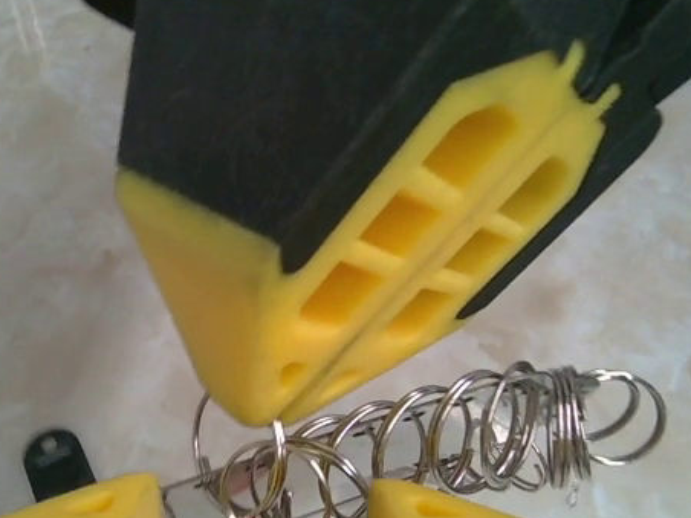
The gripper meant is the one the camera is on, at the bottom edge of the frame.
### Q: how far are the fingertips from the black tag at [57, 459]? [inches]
6.4 inches

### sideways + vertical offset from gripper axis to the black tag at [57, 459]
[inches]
3.2 inches left, then 3.5 inches down

